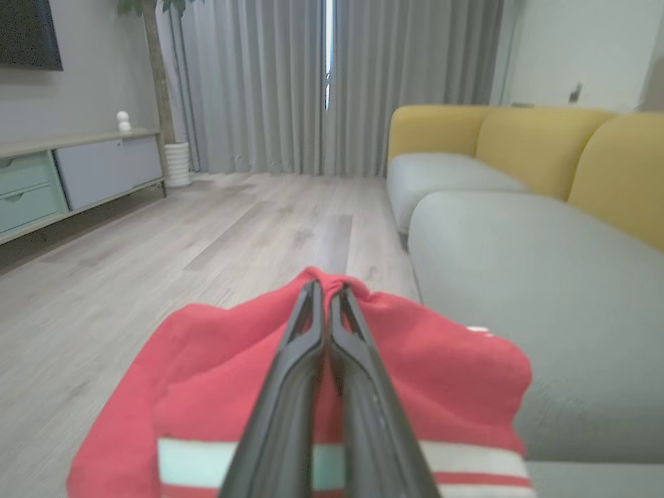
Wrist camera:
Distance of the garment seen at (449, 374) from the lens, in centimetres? That's 12.7 cm.
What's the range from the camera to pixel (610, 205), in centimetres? Maybe 111.8 cm.
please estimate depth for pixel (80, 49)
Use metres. Looks like 2.124 m.
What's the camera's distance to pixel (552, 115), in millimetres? That's 1583 mm.
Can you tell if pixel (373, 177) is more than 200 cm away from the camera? yes
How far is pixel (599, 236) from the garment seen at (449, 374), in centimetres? Close to 99.9 cm.
